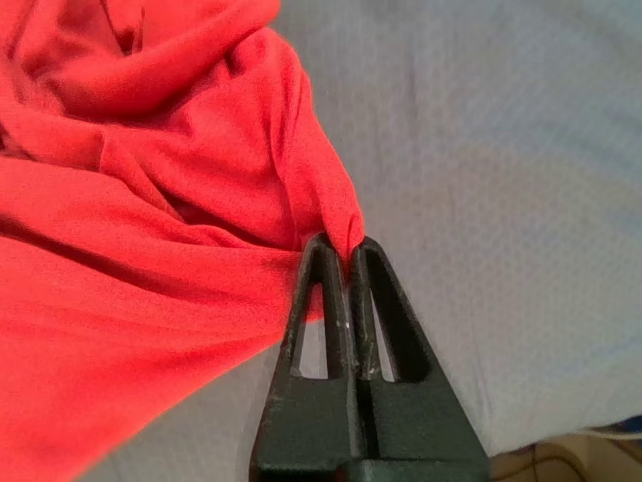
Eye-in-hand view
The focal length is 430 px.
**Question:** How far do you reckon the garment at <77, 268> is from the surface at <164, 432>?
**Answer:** approximately 12.9 cm

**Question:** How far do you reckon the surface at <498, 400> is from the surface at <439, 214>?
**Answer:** approximately 13.4 cm

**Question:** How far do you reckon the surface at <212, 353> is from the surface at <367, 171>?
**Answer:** approximately 12.4 cm

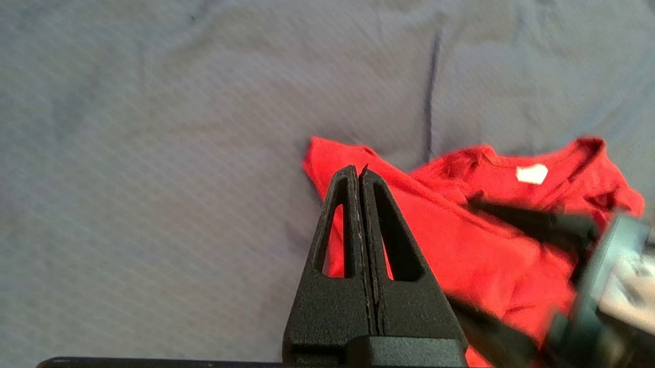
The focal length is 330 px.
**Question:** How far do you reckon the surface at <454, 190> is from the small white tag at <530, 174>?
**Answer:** approximately 11.2 cm

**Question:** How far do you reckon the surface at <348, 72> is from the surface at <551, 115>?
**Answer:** approximately 25.1 cm

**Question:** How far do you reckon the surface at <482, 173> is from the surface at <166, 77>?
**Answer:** approximately 26.9 cm

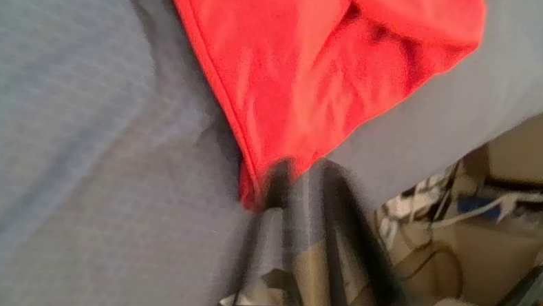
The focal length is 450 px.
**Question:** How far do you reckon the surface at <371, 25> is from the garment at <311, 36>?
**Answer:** approximately 6.3 cm

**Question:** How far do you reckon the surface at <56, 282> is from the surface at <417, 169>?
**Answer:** approximately 30.8 cm

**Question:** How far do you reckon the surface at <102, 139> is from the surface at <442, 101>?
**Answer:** approximately 29.7 cm

